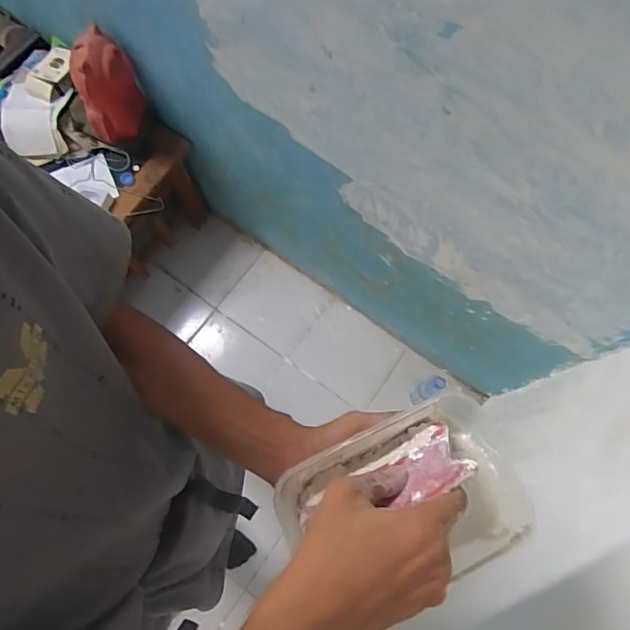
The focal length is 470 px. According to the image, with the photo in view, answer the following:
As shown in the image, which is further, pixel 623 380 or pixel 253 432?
pixel 623 380

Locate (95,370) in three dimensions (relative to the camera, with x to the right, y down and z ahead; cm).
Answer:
(-17.3, 4.4, 36.9)

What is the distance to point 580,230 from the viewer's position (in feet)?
2.295

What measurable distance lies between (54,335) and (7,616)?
168mm

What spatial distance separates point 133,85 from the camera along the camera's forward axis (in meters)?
1.151

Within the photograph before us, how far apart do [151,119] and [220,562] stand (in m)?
1.092

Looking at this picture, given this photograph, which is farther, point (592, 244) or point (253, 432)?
point (592, 244)

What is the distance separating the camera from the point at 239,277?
1645mm

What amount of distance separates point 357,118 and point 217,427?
23.52 inches

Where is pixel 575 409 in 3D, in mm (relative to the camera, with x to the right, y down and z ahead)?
(518, 189, 932)

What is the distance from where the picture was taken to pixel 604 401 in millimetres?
841

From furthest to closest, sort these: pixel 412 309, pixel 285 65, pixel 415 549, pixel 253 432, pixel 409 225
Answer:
pixel 412 309, pixel 409 225, pixel 285 65, pixel 253 432, pixel 415 549

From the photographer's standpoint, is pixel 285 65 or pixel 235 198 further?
pixel 235 198

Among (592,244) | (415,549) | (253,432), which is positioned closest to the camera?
(415,549)

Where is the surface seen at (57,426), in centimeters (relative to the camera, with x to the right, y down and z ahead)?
(-18.0, 7.8, 32.9)

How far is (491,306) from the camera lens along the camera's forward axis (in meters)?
1.057

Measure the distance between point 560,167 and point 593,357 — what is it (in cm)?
49.2

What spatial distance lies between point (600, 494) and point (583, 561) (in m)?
0.118

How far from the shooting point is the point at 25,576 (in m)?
0.289

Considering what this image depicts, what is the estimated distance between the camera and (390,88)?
0.700 metres

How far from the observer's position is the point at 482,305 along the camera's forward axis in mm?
1075

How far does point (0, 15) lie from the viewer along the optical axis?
1.287 metres

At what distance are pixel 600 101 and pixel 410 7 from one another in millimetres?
252
